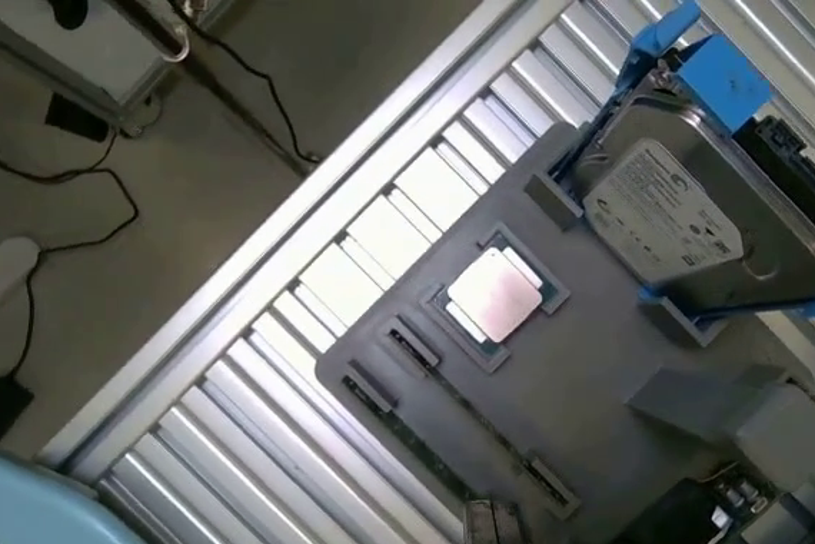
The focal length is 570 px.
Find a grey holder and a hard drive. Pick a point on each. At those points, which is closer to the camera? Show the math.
Grey holder: pixel (606, 345), depth ≈ 32.5 cm
Hard drive: pixel (664, 215), depth ≈ 23.8 cm
Compare the depths: 23.8 < 32.5
Closer to the camera: hard drive
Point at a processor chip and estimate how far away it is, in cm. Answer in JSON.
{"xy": [492, 297], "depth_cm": 31.0}
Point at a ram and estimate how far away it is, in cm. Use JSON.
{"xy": [483, 420], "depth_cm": 32.5}
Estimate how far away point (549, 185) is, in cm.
28.4
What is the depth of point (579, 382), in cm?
32.5
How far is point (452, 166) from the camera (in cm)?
33.1
